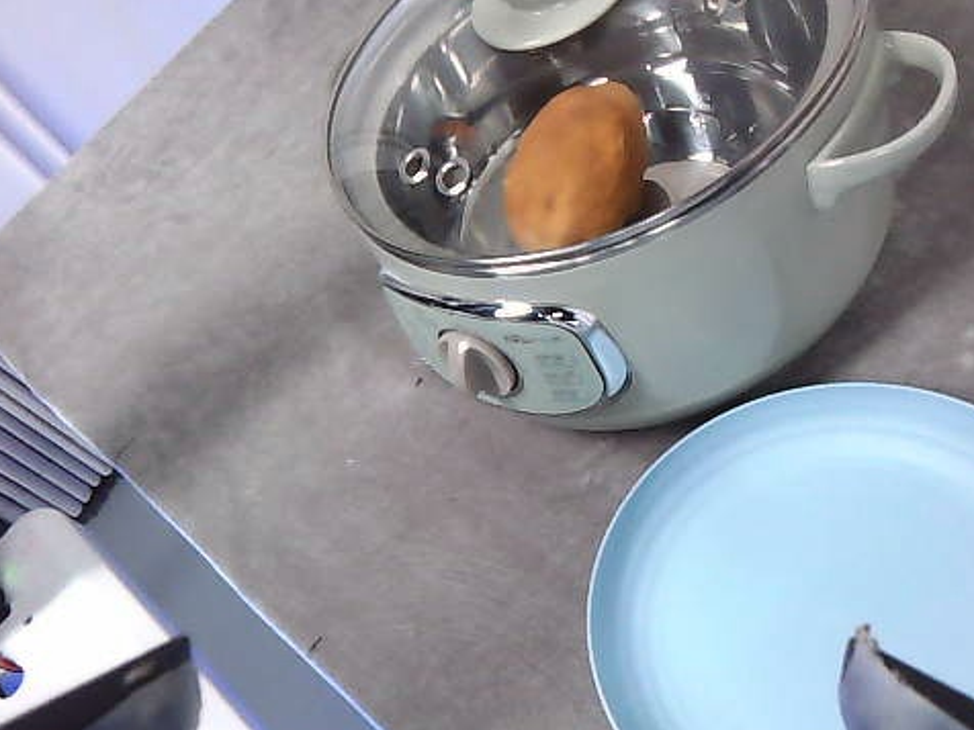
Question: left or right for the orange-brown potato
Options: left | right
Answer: right

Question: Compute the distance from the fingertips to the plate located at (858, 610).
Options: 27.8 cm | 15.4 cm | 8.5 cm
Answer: 27.8 cm

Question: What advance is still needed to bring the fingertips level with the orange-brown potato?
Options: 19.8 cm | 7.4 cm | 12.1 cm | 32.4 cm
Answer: 32.4 cm

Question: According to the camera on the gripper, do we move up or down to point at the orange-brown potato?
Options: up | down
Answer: up

